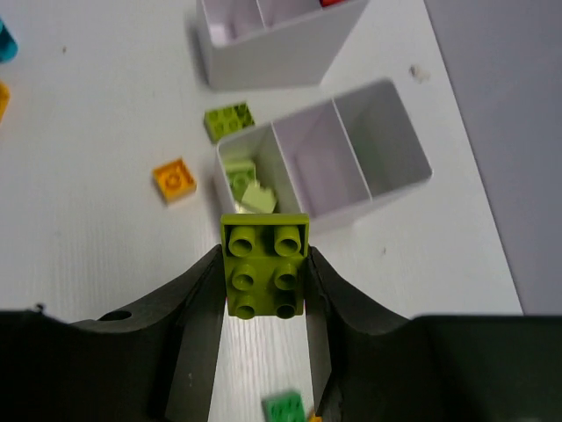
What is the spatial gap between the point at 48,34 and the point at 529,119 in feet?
1.768

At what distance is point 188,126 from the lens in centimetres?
37.3

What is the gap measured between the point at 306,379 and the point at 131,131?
0.305 meters

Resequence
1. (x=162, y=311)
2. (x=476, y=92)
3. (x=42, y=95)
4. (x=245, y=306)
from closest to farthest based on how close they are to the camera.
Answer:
1. (x=162, y=311)
2. (x=245, y=306)
3. (x=42, y=95)
4. (x=476, y=92)

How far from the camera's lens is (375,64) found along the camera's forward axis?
46.4 centimetres

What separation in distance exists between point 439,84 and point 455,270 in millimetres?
262

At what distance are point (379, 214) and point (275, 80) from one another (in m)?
0.198

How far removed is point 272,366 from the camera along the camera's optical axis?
32.6 centimetres

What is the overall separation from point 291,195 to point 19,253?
0.803ft

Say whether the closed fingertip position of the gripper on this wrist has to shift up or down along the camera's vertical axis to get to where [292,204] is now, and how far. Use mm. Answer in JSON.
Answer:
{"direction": "up", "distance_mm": 27}

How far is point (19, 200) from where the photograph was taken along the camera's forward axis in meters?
0.311

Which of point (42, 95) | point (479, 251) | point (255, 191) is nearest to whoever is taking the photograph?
point (255, 191)

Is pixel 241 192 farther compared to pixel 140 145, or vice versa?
pixel 140 145

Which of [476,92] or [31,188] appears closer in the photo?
[31,188]

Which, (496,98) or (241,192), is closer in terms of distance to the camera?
(241,192)

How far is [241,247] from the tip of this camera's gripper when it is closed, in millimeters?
20

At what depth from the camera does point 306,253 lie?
13.3 centimetres

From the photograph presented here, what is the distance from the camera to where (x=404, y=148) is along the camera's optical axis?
286 mm

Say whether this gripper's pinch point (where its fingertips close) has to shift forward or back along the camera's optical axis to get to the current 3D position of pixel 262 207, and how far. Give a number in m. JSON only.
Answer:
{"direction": "forward", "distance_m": 0.165}

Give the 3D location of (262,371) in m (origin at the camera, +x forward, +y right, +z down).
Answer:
(0.322, -0.018, 0.146)

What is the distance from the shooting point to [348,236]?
15.06 inches

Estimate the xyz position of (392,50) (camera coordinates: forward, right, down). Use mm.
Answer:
(479, 155, -232)

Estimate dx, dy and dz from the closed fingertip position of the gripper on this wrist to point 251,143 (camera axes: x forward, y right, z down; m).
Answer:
(0.169, -0.021, -0.084)

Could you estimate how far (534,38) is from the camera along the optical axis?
0.377 metres

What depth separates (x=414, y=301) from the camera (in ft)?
1.249

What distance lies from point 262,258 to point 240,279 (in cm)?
1.3

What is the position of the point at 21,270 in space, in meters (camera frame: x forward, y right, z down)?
(0.296, -0.227, 0.047)
